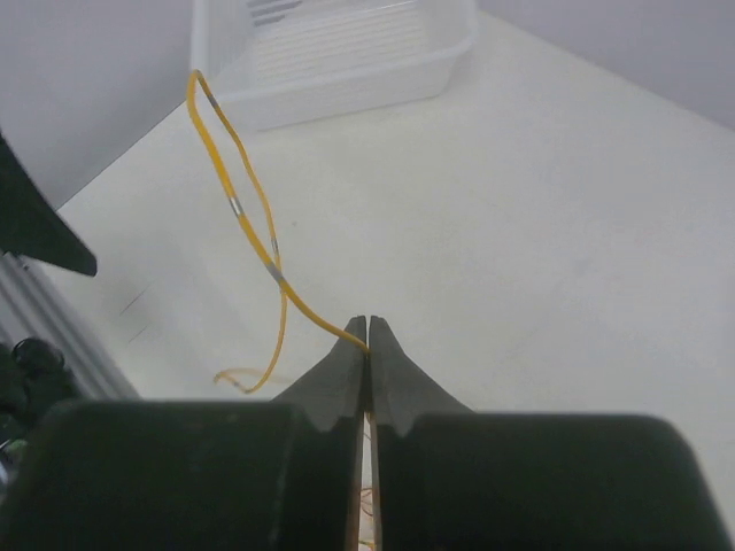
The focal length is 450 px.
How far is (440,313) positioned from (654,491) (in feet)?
1.582

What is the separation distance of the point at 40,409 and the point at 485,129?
2.022 feet

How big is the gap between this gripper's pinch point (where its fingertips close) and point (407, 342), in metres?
0.357

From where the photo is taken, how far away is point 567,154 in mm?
570

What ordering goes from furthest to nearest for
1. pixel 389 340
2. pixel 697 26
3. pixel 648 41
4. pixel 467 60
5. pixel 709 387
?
pixel 467 60 > pixel 648 41 > pixel 697 26 > pixel 709 387 > pixel 389 340

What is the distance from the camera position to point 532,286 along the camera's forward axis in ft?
1.664

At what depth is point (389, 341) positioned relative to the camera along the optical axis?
0.123 meters

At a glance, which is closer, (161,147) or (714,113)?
(714,113)

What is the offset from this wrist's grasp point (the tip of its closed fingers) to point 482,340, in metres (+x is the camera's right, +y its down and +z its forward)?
(0.126, 0.047, 0.341)

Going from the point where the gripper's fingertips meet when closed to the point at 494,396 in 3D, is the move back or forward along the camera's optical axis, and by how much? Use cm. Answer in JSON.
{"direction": "forward", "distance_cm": 31.6}

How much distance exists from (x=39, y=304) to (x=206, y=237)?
9.31 inches

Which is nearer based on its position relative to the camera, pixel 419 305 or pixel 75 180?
pixel 419 305

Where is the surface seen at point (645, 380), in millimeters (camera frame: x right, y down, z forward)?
(283, 101, 453)

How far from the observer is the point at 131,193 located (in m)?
0.638

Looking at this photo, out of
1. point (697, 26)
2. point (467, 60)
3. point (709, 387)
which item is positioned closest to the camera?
point (709, 387)

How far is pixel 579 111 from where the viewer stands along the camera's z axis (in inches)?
23.39

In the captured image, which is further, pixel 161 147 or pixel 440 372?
pixel 161 147

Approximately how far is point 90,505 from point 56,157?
77.6cm

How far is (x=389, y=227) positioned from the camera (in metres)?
0.559

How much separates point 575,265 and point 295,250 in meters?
0.334

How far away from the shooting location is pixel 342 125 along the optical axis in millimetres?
631

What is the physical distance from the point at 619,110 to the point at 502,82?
0.523ft

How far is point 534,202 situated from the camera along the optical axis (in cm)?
54.8

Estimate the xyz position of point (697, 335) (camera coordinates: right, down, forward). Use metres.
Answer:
(0.344, 0.057, 0.463)

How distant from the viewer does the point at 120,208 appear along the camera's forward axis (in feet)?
2.069

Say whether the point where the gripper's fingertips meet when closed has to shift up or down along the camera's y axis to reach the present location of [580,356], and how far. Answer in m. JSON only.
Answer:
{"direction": "down", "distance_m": 0.061}

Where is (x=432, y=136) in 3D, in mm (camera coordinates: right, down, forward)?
(86, -198, 608)
